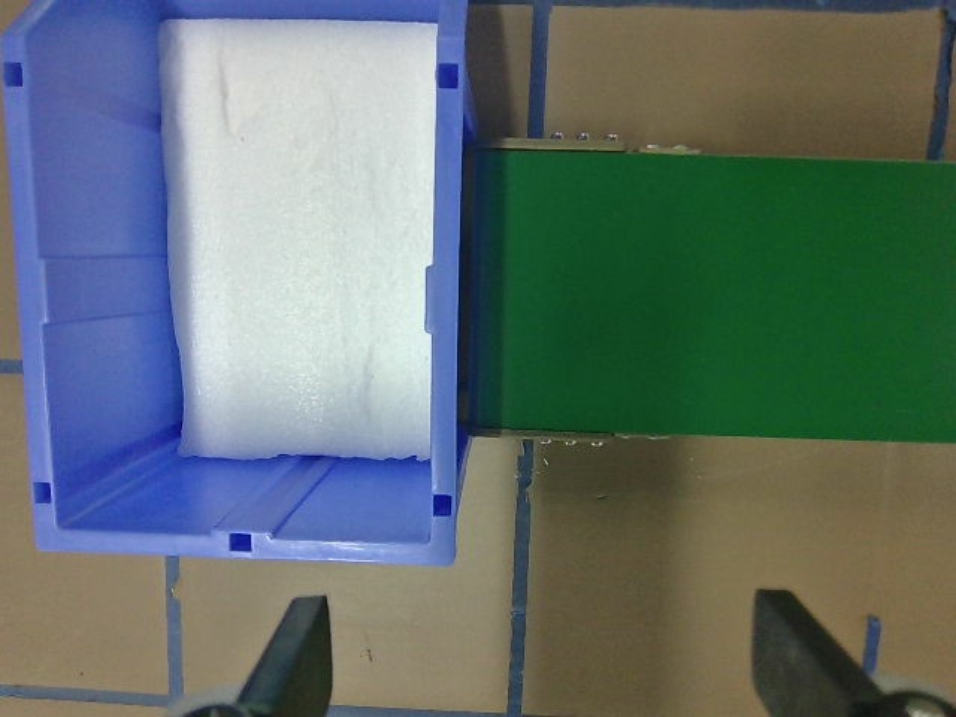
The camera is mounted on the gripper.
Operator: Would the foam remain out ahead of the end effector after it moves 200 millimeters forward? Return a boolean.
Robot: true
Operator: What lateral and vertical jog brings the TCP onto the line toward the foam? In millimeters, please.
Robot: left 117 millimeters; up 170 millimeters
